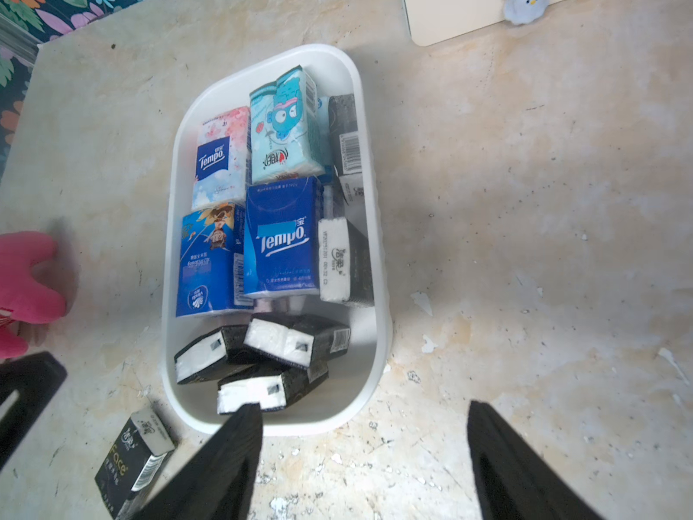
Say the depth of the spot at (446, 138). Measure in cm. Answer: ~23.0 cm.
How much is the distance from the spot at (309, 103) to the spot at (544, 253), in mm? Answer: ~192 mm.
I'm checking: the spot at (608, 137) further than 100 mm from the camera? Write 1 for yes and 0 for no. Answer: 1
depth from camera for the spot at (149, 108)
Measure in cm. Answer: ~37.0 cm.
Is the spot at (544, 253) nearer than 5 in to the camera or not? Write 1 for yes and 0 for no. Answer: 0
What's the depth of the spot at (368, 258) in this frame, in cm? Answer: ~19.2 cm.
